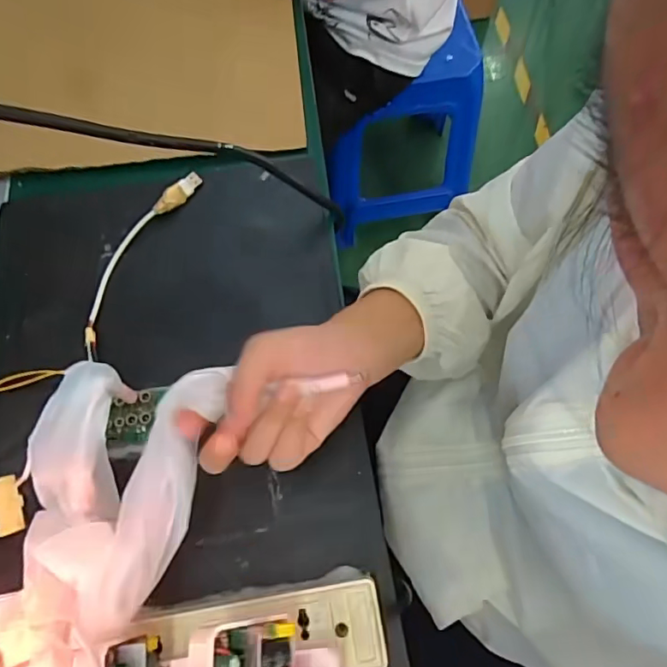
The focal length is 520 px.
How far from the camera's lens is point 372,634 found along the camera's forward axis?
32.2cm

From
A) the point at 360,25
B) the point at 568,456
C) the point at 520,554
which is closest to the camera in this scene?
the point at 568,456

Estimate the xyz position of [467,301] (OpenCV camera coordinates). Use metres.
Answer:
(0.105, -0.025, 0.404)

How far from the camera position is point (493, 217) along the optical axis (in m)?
0.43

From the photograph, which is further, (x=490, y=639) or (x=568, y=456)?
(x=490, y=639)

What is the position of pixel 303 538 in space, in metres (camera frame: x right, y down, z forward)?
(-0.021, 0.147, 0.376)

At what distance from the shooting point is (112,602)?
0.916ft

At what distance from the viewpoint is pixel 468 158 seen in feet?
4.08

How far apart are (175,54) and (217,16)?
78 millimetres

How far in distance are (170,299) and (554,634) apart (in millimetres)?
417

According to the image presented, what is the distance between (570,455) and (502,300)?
161 millimetres

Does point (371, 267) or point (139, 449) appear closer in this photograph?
point (139, 449)

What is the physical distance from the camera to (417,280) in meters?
0.40

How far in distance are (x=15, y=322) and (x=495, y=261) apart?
405mm

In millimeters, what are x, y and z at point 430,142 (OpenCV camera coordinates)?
(283, -558, 1504)

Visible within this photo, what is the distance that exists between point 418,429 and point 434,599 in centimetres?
14.9

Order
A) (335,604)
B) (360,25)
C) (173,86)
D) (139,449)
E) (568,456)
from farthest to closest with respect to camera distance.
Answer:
(360,25)
(173,86)
(139,449)
(335,604)
(568,456)

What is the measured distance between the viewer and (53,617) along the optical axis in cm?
30.5

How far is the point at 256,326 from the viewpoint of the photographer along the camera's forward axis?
1.717 feet

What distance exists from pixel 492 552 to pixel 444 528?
0.04 meters

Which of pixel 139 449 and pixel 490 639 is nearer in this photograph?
pixel 139 449

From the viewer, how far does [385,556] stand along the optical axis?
37.1 cm

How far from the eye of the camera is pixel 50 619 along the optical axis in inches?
11.98
